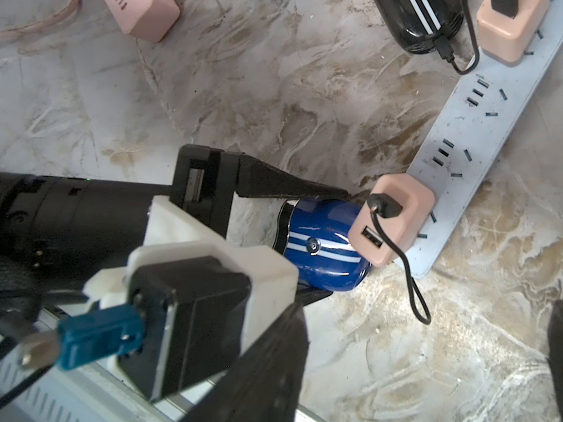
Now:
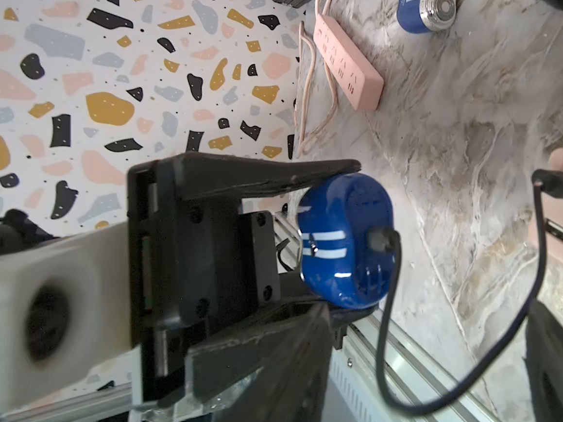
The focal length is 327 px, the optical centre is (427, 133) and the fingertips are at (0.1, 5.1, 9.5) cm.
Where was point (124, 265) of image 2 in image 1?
out of view
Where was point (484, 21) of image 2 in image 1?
[329, 13]
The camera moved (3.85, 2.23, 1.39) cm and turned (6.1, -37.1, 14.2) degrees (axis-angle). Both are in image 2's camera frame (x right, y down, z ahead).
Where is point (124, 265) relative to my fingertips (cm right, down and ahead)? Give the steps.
In image 1: out of view, so can't triangulate
Depth ≈ 14.1 cm
Right of the camera ≈ -13.1 cm
Down from the camera ≈ 5.3 cm
From the fingertips = (right, down, depth) - fingertips = (-13.1, 5.3, 14.1) - (0.1, 5.1, 9.5) = (-13.2, 0.2, 4.6) cm
Between the fingers? no
